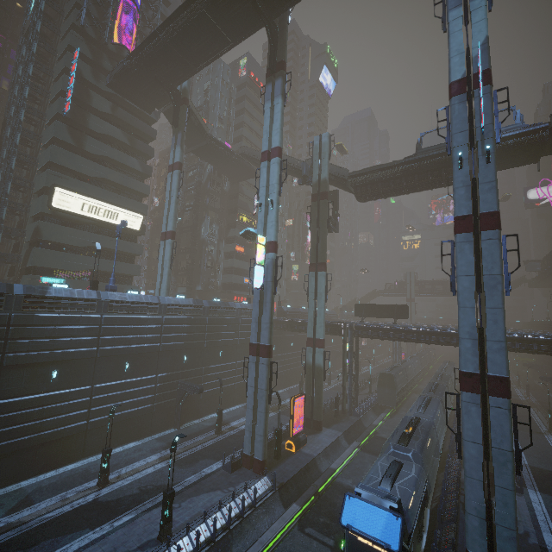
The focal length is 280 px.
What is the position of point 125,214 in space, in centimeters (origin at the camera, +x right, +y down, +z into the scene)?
(-2028, -831, 3719)

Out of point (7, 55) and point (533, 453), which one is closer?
point (533, 453)

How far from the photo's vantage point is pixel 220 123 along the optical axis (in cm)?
5284

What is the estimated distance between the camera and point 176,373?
99.7ft

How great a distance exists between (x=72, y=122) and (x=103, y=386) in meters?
31.6

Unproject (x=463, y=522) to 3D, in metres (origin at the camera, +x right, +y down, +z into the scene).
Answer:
(12.24, 16.07, 18.02)

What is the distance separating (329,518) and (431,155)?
33435 mm

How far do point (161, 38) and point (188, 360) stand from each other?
35464 mm

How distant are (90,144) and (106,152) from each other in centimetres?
193

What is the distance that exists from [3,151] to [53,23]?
1903 cm

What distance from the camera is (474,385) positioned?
15023 millimetres

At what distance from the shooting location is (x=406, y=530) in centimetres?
1236

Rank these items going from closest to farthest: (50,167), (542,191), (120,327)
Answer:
1. (120,327)
2. (50,167)
3. (542,191)

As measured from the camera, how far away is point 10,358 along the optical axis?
1952cm

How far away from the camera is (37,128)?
3609 cm

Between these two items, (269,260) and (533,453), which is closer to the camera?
(269,260)

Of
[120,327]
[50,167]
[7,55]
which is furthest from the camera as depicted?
[7,55]

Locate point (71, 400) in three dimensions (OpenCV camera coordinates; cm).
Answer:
(-1672, 1017, 2253)

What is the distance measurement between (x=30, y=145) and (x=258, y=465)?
47.8m

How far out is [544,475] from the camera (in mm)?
24141

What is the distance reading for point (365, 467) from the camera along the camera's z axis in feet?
85.1

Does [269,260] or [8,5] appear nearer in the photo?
[269,260]

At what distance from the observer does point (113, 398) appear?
24969mm
